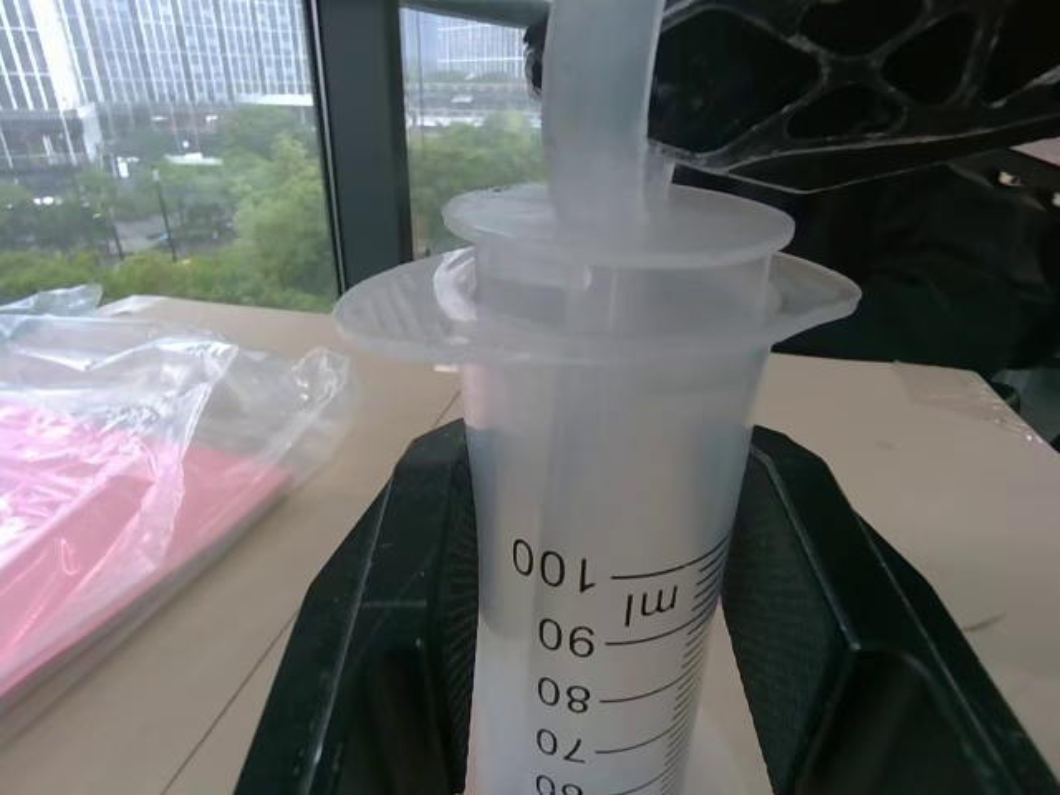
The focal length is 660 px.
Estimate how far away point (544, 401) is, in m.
0.071
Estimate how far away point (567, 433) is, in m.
0.071
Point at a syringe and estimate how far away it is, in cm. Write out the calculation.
Position in the image: (607, 547)
Edge pixels: (335, 312), (746, 462)
Size in the image = √((746 - 335)² + (462 - 312)²) = 438 px
Physical size ≈ 5.3 cm
Depth = focal length · physical size / size in the image = 660 · 5.3 / 438 = 8.0 cm
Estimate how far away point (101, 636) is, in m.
0.230
